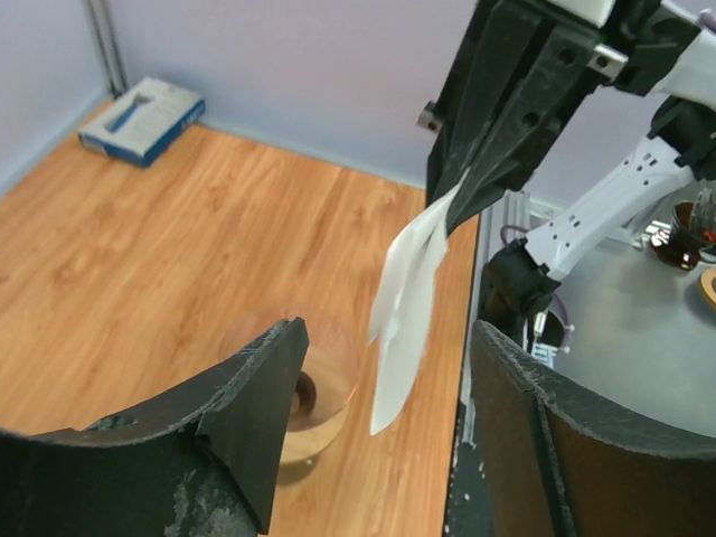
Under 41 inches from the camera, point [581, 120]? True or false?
true
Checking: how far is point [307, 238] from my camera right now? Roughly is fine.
77 centimeters
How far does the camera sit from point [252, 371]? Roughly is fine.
10 centimeters
